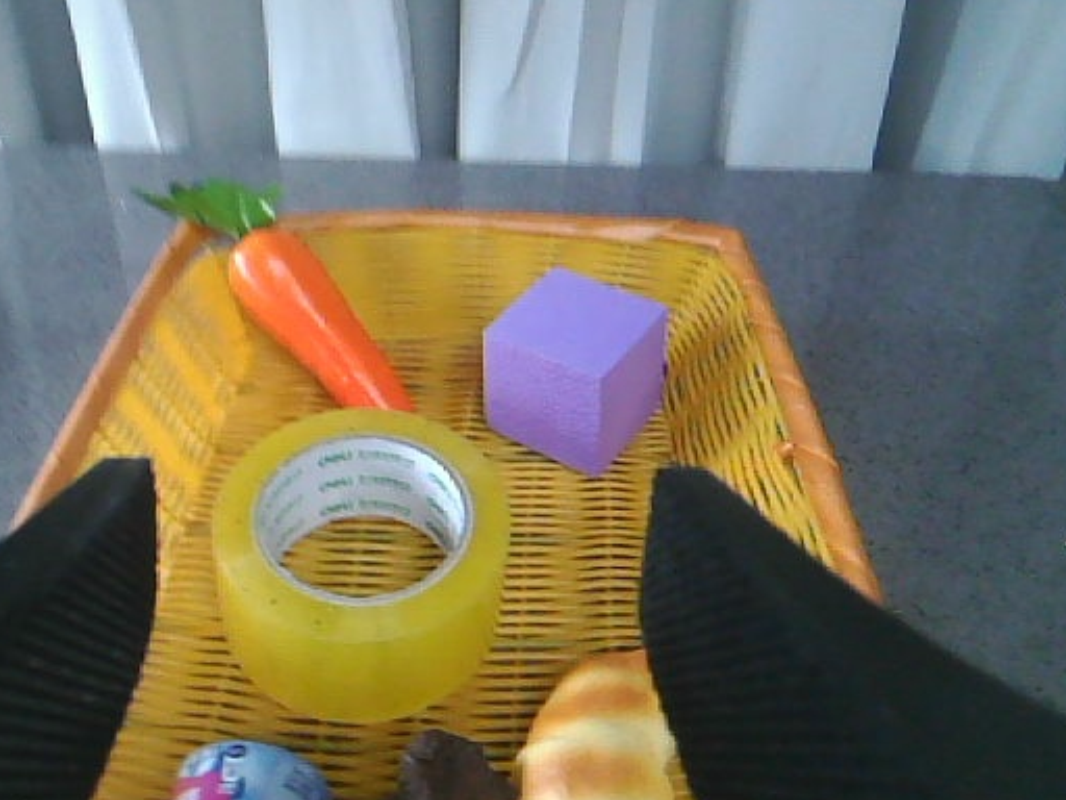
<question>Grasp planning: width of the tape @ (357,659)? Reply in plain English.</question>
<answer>The physical width of the tape @ (357,659) comes out to 10.2 cm.</answer>
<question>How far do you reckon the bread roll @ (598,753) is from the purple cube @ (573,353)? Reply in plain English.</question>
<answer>From the bread roll @ (598,753) to the purple cube @ (573,353) it is 16.8 cm.</answer>
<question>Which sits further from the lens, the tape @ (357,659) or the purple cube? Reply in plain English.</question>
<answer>Comparing how far the purple cube and the tape @ (357,659) are from the camera, the farther is the purple cube.</answer>
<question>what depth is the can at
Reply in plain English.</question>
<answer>The image puts the can at a depth of 30.0 cm.</answer>
